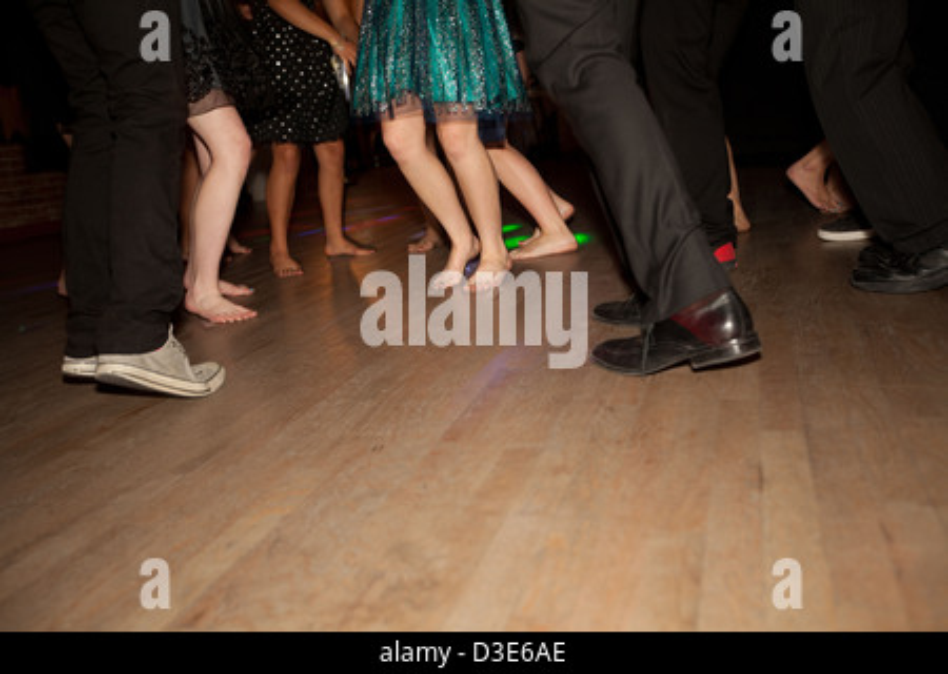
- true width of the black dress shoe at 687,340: 0.10 meters.
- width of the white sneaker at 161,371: 0.12 meters.
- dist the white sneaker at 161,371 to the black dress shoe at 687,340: 0.97 meters.
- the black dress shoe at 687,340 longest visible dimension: 0.28 meters.
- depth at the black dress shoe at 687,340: 2.17 meters.
